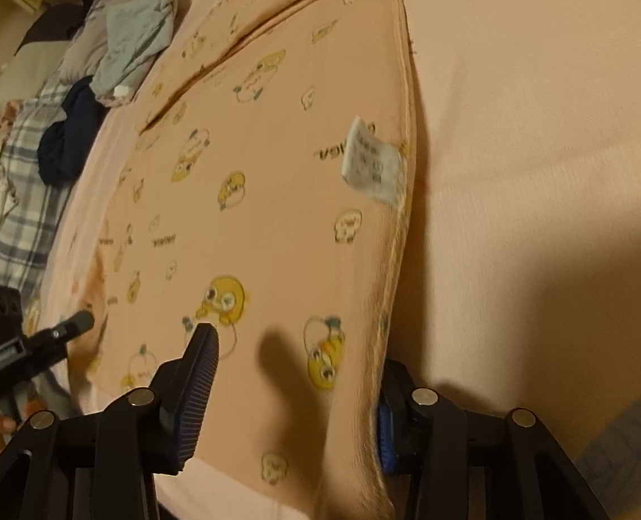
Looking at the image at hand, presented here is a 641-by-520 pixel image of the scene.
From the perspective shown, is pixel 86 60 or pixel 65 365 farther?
pixel 86 60

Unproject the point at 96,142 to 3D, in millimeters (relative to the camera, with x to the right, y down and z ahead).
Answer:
(-487, -256, 611)

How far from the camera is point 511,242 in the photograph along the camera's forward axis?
8.6 cm

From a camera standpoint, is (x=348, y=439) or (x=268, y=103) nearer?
(x=348, y=439)

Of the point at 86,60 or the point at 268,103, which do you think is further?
the point at 86,60

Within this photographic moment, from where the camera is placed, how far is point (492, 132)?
0.315 ft

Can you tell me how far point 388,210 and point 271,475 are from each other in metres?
0.102

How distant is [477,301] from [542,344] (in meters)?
0.023

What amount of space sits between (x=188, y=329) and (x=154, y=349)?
41mm

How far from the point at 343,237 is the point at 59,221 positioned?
3.025ft

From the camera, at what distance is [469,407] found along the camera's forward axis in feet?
0.265

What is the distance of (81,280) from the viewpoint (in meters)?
0.368

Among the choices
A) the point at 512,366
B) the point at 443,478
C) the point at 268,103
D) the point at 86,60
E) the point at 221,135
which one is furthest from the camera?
the point at 86,60

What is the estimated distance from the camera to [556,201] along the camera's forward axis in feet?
0.259

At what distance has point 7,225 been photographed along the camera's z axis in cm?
63.8

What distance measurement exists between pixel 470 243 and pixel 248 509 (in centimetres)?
13.2

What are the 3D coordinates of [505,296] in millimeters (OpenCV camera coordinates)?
(50, 10, 83)

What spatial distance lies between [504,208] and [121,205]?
349 mm

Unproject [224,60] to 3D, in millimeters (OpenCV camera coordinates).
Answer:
(-82, -179, 264)

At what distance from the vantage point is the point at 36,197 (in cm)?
68.0

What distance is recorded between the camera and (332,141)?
0.141m

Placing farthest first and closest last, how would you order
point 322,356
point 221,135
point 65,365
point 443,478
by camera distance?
point 65,365 → point 221,135 → point 322,356 → point 443,478

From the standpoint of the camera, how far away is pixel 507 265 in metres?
0.085
